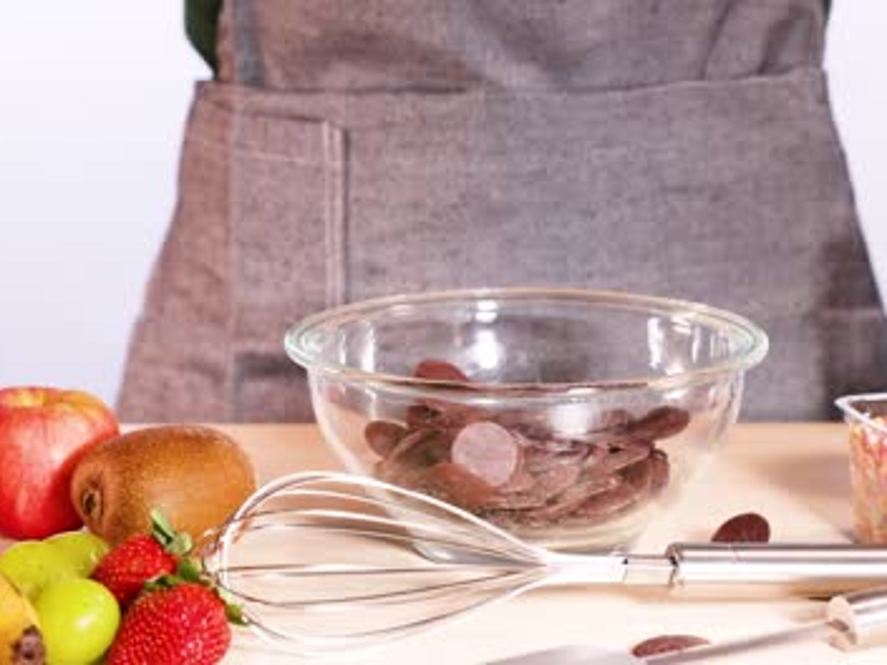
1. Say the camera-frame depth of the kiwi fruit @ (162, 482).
approx. 1.23 m
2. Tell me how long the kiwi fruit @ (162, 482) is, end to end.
approx. 0.07 m
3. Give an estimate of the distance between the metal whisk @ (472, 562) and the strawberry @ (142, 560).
approx. 0.14 m
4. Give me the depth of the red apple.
approx. 1.27 m
